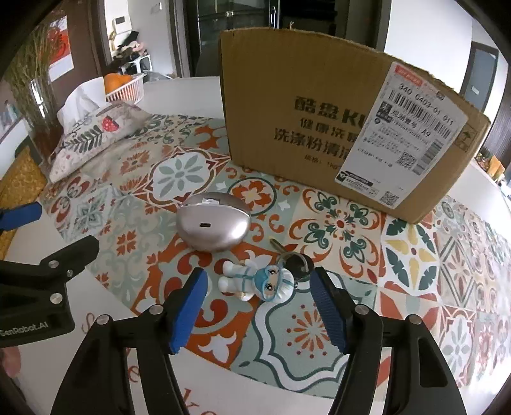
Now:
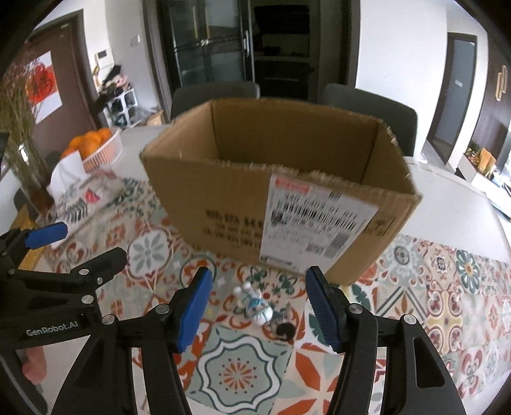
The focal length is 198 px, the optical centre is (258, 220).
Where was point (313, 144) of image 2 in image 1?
hidden
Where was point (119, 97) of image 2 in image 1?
[134, 62]
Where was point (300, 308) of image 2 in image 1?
[377, 241]
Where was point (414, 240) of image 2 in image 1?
[454, 201]
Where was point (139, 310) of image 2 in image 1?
[162, 240]
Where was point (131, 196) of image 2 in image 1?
[156, 127]
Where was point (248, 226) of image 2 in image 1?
[346, 123]
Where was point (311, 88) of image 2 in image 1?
hidden
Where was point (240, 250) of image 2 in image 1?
[314, 165]
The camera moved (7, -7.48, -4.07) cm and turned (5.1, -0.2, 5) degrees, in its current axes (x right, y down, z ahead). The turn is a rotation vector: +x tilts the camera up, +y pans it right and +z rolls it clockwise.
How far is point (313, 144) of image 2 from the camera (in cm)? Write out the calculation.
Match in image 1: hidden, so can't triangulate
Estimated depth ~ 23.9 cm
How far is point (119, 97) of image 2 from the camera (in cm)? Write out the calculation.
Match in image 1: (134, 62)
Lens distortion: too large to triangulate
Estimated depth ~ 116.8 cm
